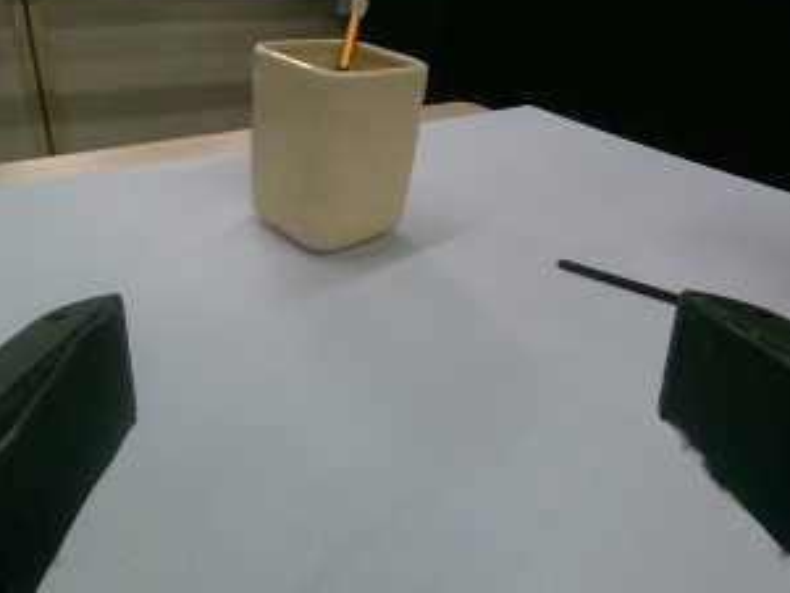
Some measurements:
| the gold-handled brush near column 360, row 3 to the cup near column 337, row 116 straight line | 11.2 centimetres |
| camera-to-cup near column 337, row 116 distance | 29.7 centimetres |
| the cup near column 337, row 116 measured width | 9.8 centimetres |
